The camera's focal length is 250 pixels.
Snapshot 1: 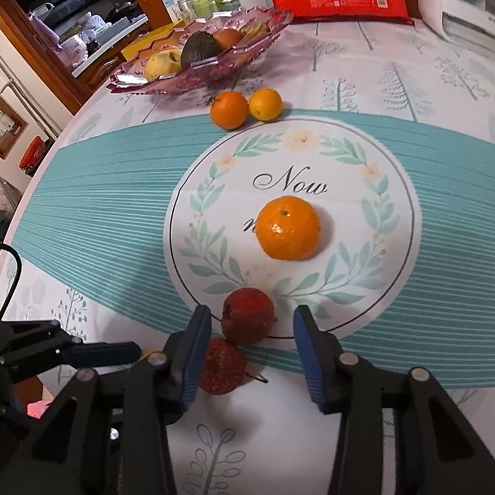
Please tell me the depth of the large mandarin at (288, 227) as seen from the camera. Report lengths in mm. 138
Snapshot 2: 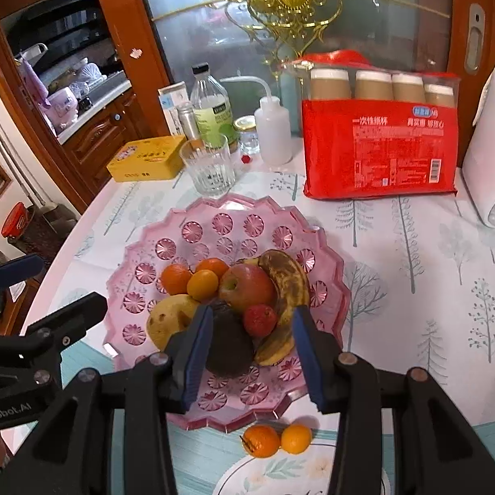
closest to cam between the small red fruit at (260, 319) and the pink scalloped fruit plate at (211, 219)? small red fruit
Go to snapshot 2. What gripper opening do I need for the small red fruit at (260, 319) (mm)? 32
